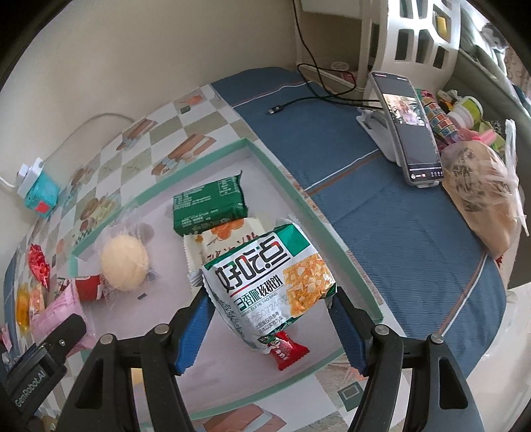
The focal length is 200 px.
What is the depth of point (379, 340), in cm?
6.3
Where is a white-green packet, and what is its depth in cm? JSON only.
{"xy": [269, 282], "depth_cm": 10.2}
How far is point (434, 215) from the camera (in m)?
0.18
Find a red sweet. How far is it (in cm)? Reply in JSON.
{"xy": [285, 351], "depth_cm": 13.6}
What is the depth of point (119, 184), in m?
0.26
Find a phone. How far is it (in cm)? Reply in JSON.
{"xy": [410, 128], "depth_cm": 18.4}
